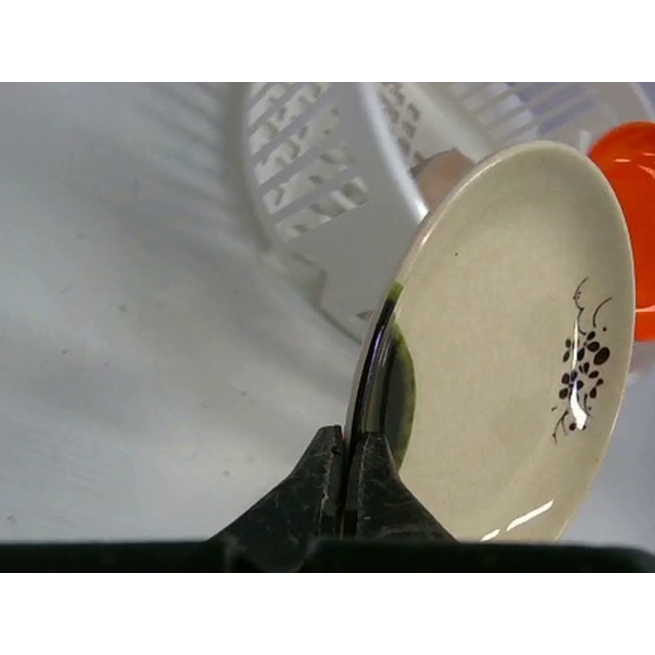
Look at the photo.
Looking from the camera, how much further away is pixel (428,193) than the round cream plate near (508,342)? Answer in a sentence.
Relative to the round cream plate near (508,342), pixel (428,193) is further back by 25.5 centimetres.
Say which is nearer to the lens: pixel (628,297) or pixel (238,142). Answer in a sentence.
Of pixel (238,142) and pixel (628,297), the one nearer the lens is pixel (628,297).
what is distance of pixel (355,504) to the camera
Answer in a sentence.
From the lens, pixel (355,504) is about 9.3 centimetres away.
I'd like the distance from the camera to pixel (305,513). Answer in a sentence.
From the lens, pixel (305,513) is about 8.9 centimetres away.
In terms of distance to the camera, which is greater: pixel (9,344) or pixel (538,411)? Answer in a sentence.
Ranking pixel (9,344) and pixel (538,411) by depth, the farther comes out as pixel (9,344).
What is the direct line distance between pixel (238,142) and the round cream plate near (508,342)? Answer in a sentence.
Measured in 3D, the distance from pixel (238,142) to the round cream plate near (508,342) is 31.1 centimetres.
